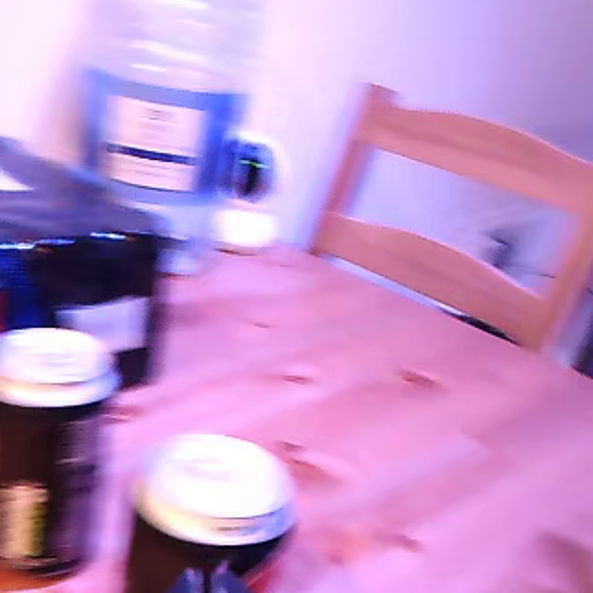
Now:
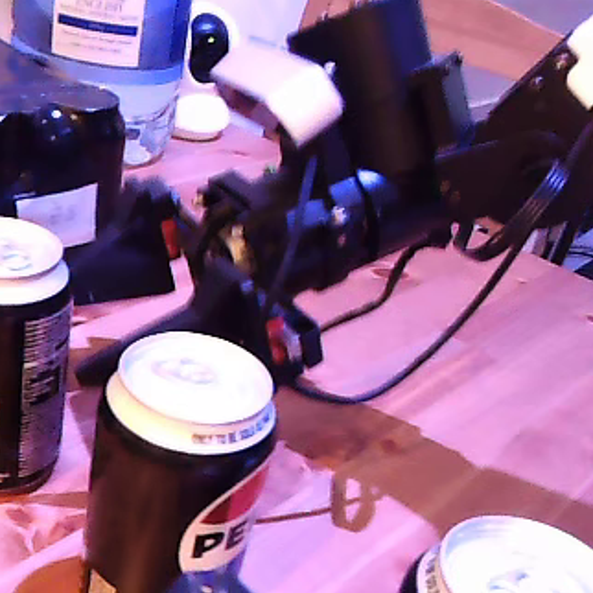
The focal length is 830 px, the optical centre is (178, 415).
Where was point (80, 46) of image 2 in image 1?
[139, 173]
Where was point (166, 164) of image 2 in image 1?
[215, 275]
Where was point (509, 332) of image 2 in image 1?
[534, 440]
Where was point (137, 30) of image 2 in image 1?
[190, 159]
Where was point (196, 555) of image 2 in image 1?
out of view
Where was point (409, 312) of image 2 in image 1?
[437, 418]
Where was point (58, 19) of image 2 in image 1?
[119, 150]
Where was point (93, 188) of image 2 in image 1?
[142, 301]
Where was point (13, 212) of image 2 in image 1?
[70, 322]
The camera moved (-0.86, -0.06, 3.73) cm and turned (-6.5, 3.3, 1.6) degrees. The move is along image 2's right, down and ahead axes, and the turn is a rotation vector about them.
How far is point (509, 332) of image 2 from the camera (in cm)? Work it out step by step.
In image 1: (534, 440)
Lens distortion: small
Corrected for the turn = (534, 440) rotated by (6.5, -3.3, -1.6) degrees = (479, 337)
Parallax in x = 479 - 509 = -30 px
Pixels from centre = 479 - 178 = 301 px
Depth = (focal length × move right - pixels from centre × move ahead) / parallax = (830 × (-0.86) - 301 × 3.73) / (-30) = (-713.8 - 1122.73) / (-30) = -1836.53 / (-30) = 61.2 cm
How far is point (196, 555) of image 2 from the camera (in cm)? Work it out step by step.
In image 1: out of view, so can't triangulate
Estimated depth ≈ 30.0 cm
